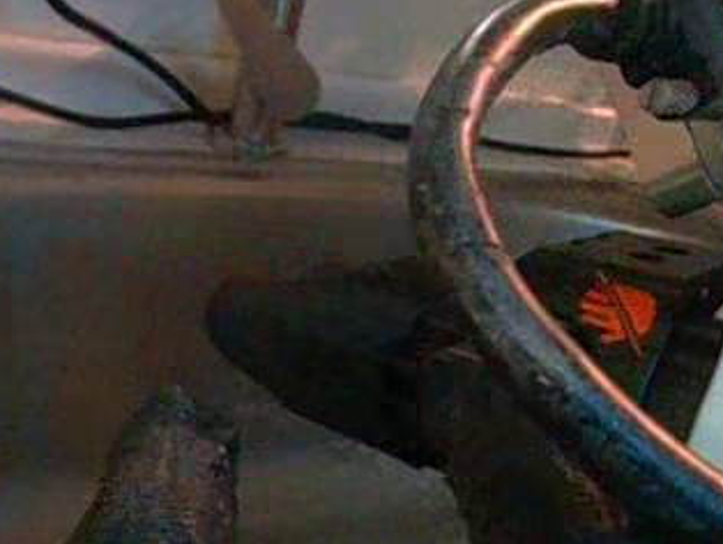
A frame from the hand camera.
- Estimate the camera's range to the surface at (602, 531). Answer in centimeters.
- Depth: 7 centimeters.
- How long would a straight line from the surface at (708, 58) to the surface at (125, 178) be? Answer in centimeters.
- Roughly 30 centimeters in a straight line.
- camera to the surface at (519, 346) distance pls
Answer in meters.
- The camera is 0.08 meters from the surface at (519, 346).
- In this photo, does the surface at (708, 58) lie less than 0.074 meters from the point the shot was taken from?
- No.
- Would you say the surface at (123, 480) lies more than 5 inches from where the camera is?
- No.
